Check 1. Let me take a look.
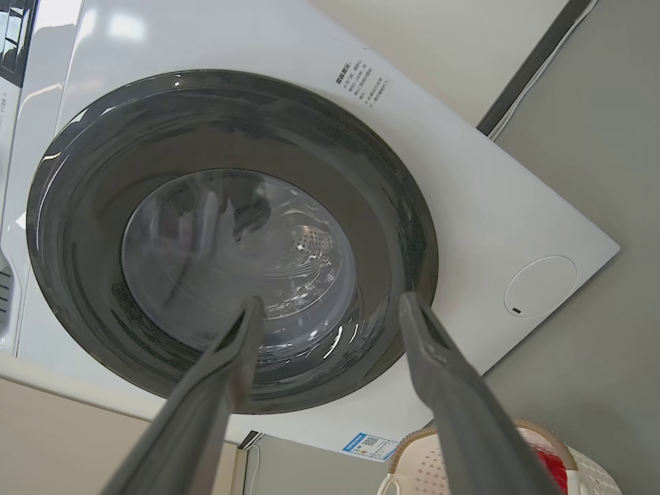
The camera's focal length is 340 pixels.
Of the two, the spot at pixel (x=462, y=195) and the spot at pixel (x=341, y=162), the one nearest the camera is the spot at pixel (x=341, y=162).
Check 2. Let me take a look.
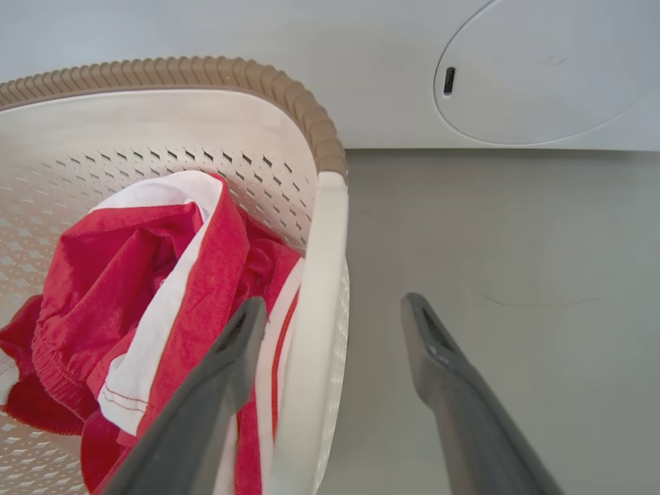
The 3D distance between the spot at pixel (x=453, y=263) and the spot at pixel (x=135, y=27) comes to 0.252 m.
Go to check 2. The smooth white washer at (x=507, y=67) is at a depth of 0.165 m.
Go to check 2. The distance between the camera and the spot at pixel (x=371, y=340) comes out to 0.252 m.
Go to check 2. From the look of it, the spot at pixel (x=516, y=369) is 0.229 m from the camera.
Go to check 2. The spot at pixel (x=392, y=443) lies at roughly 0.231 m from the camera.
